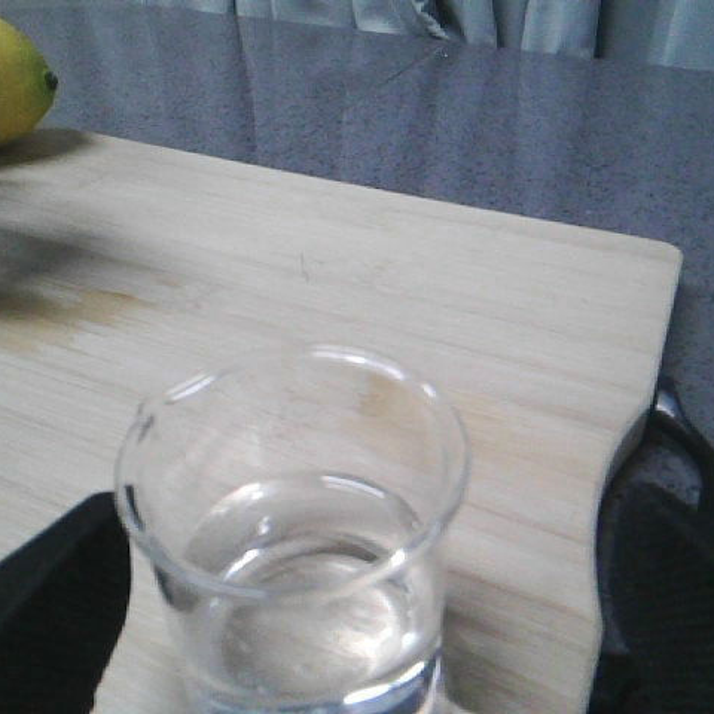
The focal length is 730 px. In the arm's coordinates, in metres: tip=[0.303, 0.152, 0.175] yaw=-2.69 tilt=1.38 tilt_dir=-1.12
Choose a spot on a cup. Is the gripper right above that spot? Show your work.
Cup: pixel (292, 482)
Where the gripper would land: (388, 660)
Gap right in the image ≈ -0.019 m
Gap up in the image ≈ 0.032 m
Image right, in the arm's axes = (cos(yaw), sin(yaw)) = (cos(-2.69), sin(-2.69)) = (-0.900, -0.436)
Image up, in the arm's axes = (-sin(yaw), cos(yaw)) = (0.436, -0.900)
Move = gap right · image right + gap up · image up = -0.019 · (-0.900, -0.436) + 0.032 · (0.436, -0.900) = (0.031, -0.021) m
New position = tip + move = (0.303, 0.152) + (0.031, -0.021) = (0.334, 0.131) m
Distance to move = √(0.031² + (-0.021)²) = 0.037 m
Lined up (within 0.02 m)? 0.037 ≥ 0.02, so no
